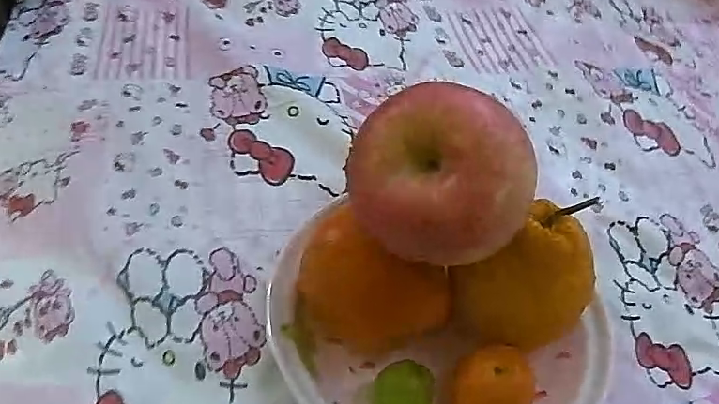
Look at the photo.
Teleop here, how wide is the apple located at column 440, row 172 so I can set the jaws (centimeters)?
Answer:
7.9cm
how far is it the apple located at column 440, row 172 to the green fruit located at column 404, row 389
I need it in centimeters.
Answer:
11.2cm
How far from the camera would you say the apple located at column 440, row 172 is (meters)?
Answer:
0.230m
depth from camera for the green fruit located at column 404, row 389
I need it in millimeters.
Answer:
284mm
